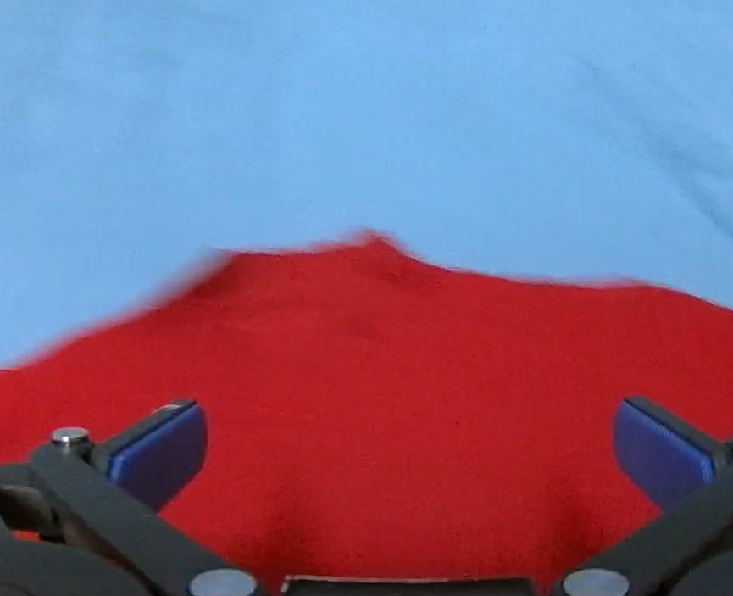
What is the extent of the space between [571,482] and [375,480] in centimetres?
7.6

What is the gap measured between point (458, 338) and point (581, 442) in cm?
7.0

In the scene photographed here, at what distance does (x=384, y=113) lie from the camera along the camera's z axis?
37.4 cm

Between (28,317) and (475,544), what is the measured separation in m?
0.247

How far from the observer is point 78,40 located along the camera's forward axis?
0.461 m

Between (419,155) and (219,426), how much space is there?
0.187 metres

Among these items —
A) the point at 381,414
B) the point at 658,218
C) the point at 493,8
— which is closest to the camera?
the point at 381,414

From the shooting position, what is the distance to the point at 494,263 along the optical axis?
0.990ft

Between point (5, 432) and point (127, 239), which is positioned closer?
point (5, 432)

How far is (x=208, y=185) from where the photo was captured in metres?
0.348

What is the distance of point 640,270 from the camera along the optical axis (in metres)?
0.291

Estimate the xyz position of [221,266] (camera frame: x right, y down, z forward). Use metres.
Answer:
(-0.071, -0.015, 0.305)

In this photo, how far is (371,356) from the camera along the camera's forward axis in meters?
0.272

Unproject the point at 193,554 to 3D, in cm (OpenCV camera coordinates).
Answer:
(-2.1, 3.1, 7.0)

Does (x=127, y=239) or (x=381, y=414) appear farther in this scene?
(x=127, y=239)

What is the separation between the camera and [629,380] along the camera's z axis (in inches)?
9.97

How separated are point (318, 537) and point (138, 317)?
13.8 centimetres

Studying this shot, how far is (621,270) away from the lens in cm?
29.2

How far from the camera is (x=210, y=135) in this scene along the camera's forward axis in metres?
0.373

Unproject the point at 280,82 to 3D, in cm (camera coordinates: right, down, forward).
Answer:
(-5.9, -14.2, 40.1)

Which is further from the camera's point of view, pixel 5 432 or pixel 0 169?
pixel 0 169

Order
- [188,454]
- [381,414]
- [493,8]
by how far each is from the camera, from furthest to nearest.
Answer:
[493,8], [381,414], [188,454]
